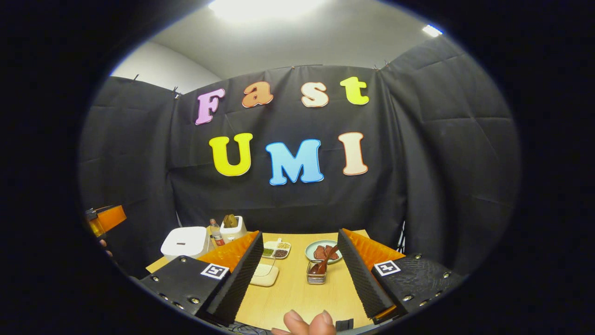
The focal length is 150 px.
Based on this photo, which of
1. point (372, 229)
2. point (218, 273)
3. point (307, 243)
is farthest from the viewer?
point (372, 229)

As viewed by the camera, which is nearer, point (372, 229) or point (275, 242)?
point (275, 242)

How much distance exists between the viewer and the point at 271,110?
0.910m

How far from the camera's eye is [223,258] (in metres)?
0.082

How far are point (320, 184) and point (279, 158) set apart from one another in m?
0.310

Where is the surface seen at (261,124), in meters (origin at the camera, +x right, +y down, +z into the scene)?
(-0.248, -0.344, 0.912)

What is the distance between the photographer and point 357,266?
8.2 cm

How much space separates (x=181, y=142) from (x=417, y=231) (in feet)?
5.783

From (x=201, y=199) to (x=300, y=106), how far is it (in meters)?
1.044

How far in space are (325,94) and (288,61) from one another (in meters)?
1.855

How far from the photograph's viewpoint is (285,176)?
941mm

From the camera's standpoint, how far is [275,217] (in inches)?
37.55

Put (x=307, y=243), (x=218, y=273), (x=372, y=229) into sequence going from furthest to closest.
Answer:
1. (x=372, y=229)
2. (x=307, y=243)
3. (x=218, y=273)

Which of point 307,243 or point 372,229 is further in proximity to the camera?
point 372,229

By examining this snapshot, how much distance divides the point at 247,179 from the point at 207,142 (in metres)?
0.446

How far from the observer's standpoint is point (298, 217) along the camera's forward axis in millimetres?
945

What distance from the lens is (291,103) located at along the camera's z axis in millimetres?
906

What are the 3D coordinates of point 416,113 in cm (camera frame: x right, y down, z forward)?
(65.9, -36.8, 58.5)

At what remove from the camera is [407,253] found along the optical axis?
0.591m

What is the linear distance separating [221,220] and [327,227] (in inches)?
30.41

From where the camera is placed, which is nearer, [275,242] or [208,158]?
[275,242]

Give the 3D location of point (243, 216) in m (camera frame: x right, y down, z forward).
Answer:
(-0.387, 0.357, 0.957)

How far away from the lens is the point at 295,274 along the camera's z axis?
1.620 feet
